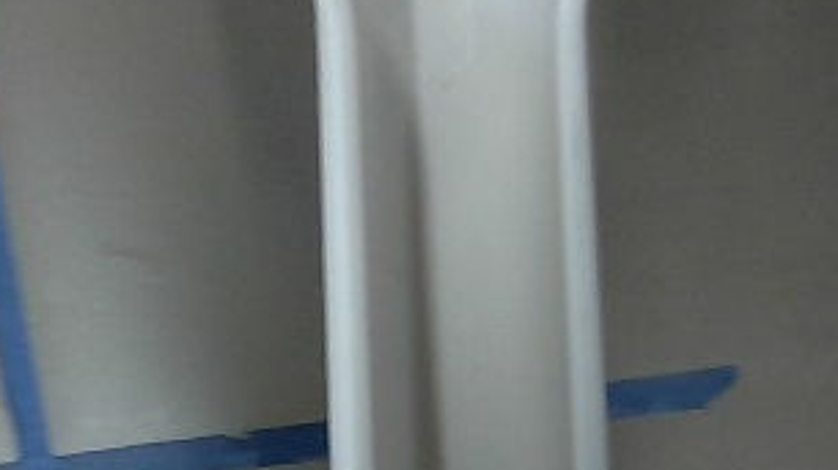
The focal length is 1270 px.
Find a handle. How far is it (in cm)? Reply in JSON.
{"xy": [462, 300], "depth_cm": 15.4}
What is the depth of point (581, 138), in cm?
14.7
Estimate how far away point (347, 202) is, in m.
0.146
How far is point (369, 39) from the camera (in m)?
0.154
